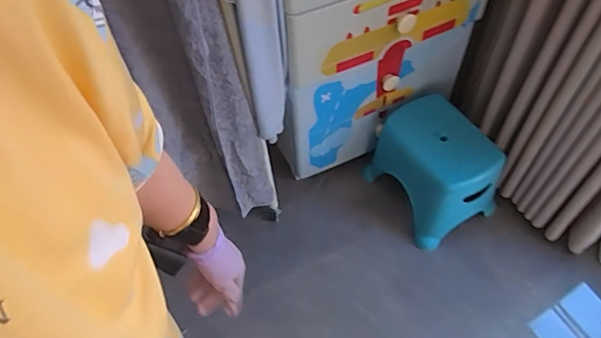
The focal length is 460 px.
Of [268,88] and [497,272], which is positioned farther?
[497,272]

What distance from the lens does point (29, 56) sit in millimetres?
175

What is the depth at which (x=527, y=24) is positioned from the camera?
133.8 cm

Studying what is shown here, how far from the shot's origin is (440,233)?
1389 millimetres

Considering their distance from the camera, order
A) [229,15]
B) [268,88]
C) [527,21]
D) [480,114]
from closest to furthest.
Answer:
[229,15]
[268,88]
[527,21]
[480,114]

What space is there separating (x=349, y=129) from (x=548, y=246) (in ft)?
2.361

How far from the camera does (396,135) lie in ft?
4.663

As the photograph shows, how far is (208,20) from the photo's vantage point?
0.906 metres

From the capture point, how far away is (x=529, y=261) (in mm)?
1408

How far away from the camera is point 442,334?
1289 millimetres

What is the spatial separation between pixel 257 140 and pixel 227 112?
5.28 inches

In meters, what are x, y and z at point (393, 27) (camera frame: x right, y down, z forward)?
(0.234, -0.356, 1.147)

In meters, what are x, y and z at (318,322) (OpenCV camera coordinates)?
(0.052, 0.443, 1.314)

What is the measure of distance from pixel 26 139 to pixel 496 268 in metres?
1.450

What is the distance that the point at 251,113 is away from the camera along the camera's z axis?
1.115 metres

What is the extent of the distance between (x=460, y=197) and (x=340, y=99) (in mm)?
436

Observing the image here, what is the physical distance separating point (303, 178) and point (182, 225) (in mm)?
1083

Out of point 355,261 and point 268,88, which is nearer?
point 268,88

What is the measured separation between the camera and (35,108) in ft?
0.610

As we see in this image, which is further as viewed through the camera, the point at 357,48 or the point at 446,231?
the point at 446,231

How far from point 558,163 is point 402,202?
0.479 meters

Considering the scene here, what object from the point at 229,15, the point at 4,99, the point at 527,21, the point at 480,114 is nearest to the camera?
the point at 4,99

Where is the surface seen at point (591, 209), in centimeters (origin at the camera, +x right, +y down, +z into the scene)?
(84.1, 11.7, 132.1)
